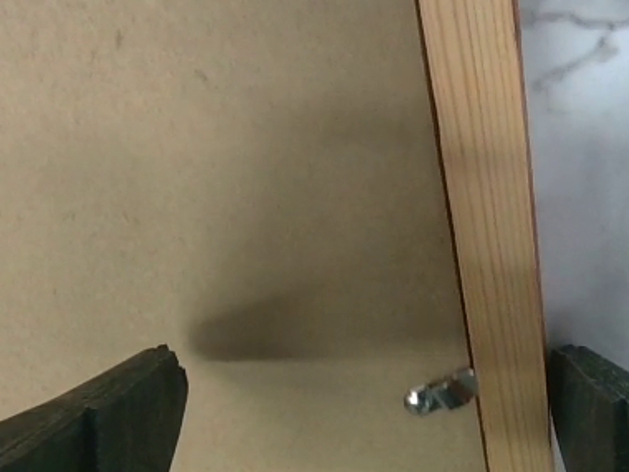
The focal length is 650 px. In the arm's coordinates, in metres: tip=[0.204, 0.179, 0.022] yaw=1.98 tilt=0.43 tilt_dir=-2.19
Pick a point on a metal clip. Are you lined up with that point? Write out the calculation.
Metal clip: at (451, 391)
Spot straight below the gripper: (373, 347)
Gap right in the picture ≈ 0.019 m
Gap up in the picture ≈ -0.009 m
Picture right, in the arm's axes = (cos(yaw), sin(yaw)) = (cos(1.98), sin(1.98)) = (-0.398, 0.917)
Picture up, in the arm's axes = (-sin(yaw), cos(yaw)) = (-0.917, -0.398)
Move = gap right × picture right + gap up × picture up = 0.019 × (-0.398, 0.917) + (-0.009) × (-0.917, -0.398) = (0.001, 0.021) m
Target = tip + move = (0.204, 0.179) + (0.001, 0.021) = (0.205, 0.200) m
Distance to move = √(0.001² + 0.021²) = 0.021 m
Lined up (within 0.02 m)? 0.021 ≥ 0.02, so no
